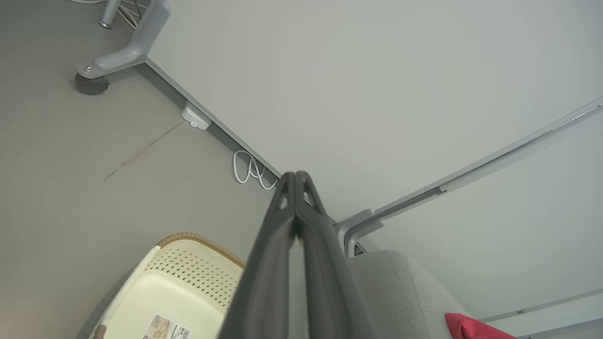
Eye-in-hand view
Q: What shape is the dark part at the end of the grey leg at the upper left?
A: It is round, like a small wheel.
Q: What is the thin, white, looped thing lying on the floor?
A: It looks like a white cable or cord.
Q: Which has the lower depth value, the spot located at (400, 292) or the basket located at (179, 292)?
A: the basket
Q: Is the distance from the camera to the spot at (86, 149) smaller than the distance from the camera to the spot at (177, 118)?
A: yep
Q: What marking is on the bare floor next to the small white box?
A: A faint reddish streak
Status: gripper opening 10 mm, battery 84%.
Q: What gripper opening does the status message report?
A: The gripper opening is reported as 10 mm.
